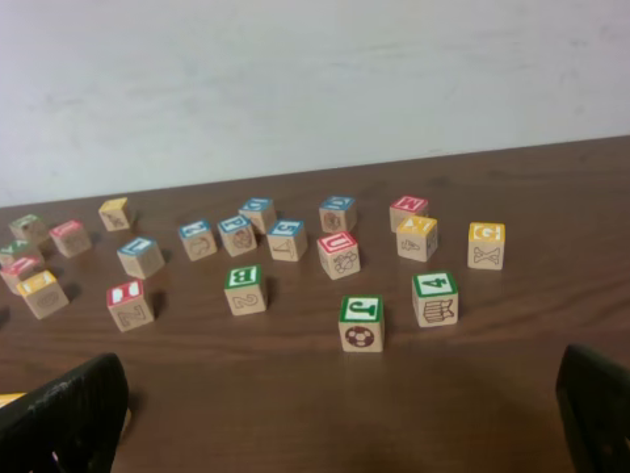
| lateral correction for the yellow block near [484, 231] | right |
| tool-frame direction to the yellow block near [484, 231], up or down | down |
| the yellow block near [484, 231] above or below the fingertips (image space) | above |
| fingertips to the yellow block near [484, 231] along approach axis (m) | 0.273 |
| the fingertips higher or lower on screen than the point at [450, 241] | lower |
